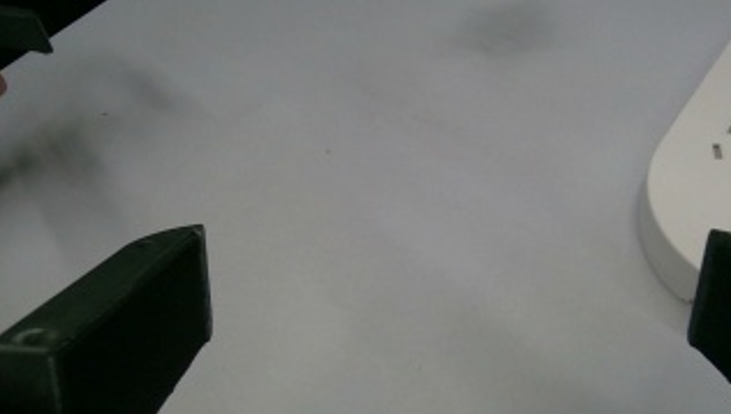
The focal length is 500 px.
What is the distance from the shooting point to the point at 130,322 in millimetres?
72

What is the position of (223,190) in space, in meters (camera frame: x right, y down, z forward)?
(-0.086, -0.010, 0.313)

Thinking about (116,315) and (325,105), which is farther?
(325,105)

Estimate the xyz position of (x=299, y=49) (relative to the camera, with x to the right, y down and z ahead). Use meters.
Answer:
(-0.048, -0.116, 0.373)

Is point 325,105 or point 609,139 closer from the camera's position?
point 609,139

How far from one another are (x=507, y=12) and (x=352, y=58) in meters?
0.107

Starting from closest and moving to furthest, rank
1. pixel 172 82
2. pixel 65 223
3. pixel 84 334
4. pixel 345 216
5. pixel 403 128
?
pixel 84 334
pixel 345 216
pixel 403 128
pixel 65 223
pixel 172 82

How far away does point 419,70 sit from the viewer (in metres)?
0.316

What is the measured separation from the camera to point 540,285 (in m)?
0.211

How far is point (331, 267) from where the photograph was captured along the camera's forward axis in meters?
0.254

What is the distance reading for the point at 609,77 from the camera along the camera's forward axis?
26.2 cm

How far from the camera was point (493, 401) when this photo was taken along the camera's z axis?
19.2cm

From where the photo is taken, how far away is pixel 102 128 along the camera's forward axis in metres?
0.399

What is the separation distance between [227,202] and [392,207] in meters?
0.106

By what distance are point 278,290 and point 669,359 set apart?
17.5cm

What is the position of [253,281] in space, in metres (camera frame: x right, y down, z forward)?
(-0.058, 0.038, 0.266)

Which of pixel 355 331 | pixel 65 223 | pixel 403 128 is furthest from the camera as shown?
pixel 65 223

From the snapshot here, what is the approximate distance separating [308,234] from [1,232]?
24.1 centimetres

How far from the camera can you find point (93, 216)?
341 mm

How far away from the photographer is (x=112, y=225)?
329 mm

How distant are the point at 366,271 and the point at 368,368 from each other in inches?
1.87

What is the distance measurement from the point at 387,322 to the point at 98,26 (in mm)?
457

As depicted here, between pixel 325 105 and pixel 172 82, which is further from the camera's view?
pixel 172 82
